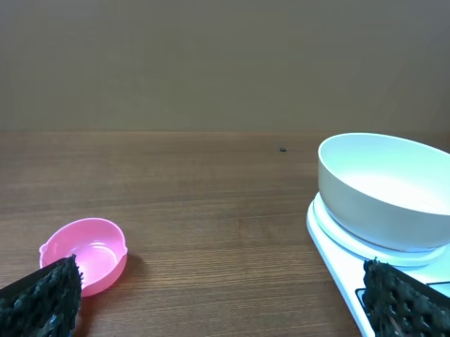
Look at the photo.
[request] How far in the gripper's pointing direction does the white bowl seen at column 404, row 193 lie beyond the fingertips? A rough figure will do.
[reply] 25 cm
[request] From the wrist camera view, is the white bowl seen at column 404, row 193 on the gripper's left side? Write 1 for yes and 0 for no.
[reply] 0
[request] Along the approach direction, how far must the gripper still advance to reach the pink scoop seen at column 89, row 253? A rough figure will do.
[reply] 17 cm
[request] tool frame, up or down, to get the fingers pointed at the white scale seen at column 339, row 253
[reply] Down
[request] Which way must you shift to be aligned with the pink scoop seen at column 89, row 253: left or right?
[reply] Left
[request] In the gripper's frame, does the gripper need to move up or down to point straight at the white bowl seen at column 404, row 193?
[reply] Down
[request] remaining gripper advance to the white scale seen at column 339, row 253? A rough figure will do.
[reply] 17 cm
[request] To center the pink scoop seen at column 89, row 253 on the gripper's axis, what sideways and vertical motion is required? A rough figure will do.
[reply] 14 cm left / 15 cm down
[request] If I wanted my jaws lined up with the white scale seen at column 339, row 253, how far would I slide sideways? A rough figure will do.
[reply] 12 cm right
